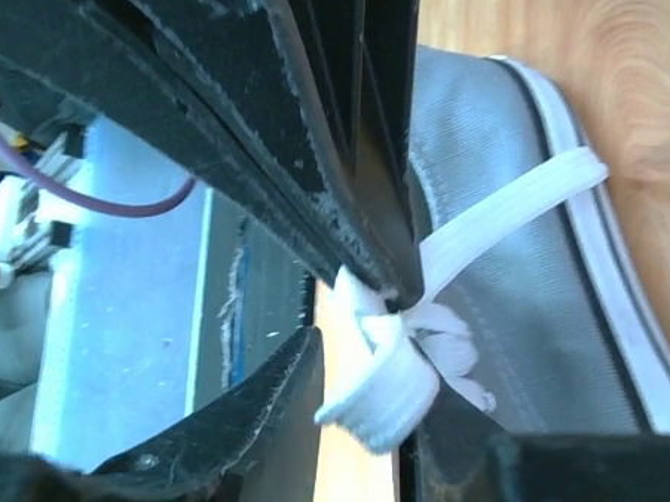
> If the gripper's shell got scuffed by the shoe at (532, 328), which side, left or right in the camera's view, would the scuff most likely be on?
right
> From the camera's view, to which side is the gripper displaced from the shoe at (532, 328), right or left?
left
